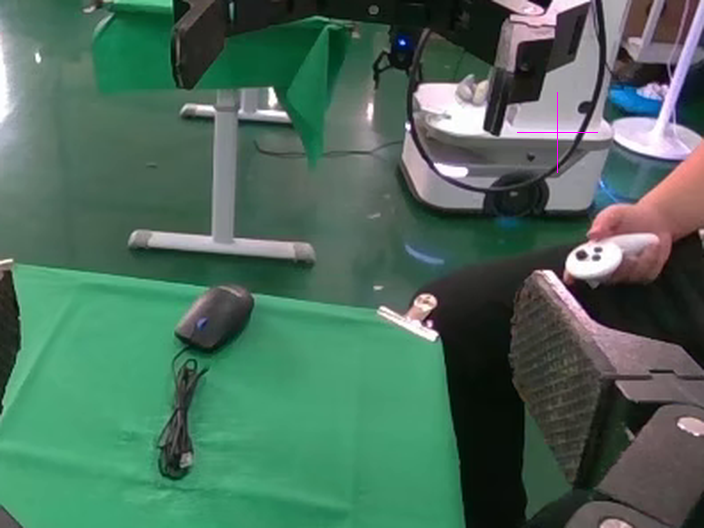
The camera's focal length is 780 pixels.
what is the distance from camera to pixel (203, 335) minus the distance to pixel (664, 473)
75.9 cm.
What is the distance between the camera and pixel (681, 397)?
12.7 cm.
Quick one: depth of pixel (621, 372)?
13.1 cm.
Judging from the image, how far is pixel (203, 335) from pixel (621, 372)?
76.4 cm.
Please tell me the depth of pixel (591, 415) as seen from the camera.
13.2 cm.
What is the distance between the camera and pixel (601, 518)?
9.2 cm.
